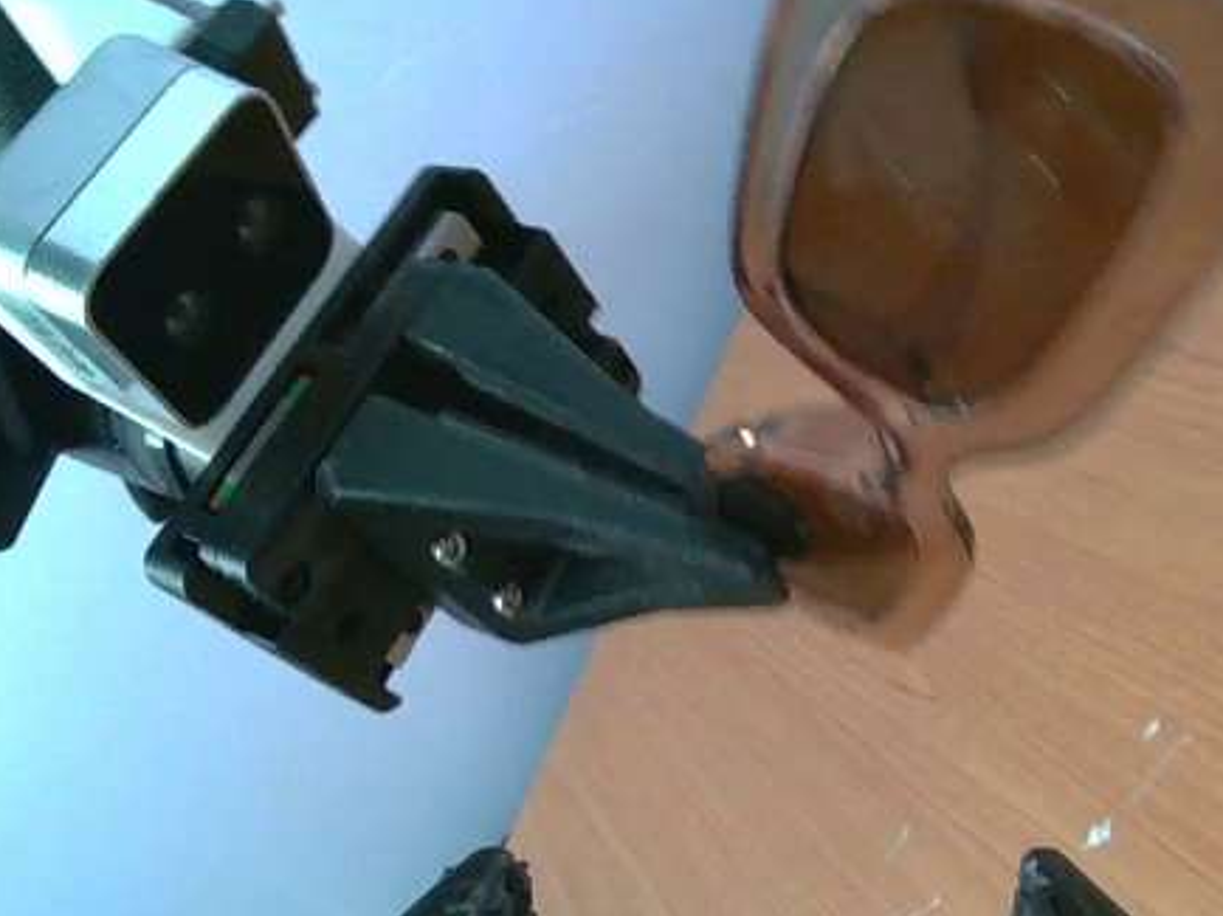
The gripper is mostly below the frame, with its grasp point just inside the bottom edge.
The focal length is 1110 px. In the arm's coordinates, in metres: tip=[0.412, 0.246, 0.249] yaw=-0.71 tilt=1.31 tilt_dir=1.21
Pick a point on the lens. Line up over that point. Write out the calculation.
Lens: at (976, 193)
Spot straight below the gripper: right of the image
Gap right in the image ≈ 0.038 m (measured in the arm's xy plane; from this camera angle, the point appears left of the landing spot)
Gap up in the image ≈ 0.052 m
Image right, in the arm's axes = (cos(yaw), sin(yaw)) = (cos(-0.71), sin(-0.71)) = (0.758, -0.652)
Image up, in the arm's axes = (-sin(yaw), cos(yaw)) = (0.652, 0.758)
Move = gap right · image right + gap up · image up = 0.038 · (0.758, -0.652) + 0.052 · (0.652, 0.758) = (0.063, 0.015) m
Goal = tip + move = (0.412, 0.246) + (0.063, 0.015) = (0.475, 0.261) m
Distance to move = √(0.063² + 0.015²) = 0.065 m
Already lined up (within 0.02 m)? 0.065 ≥ 0.02, so no
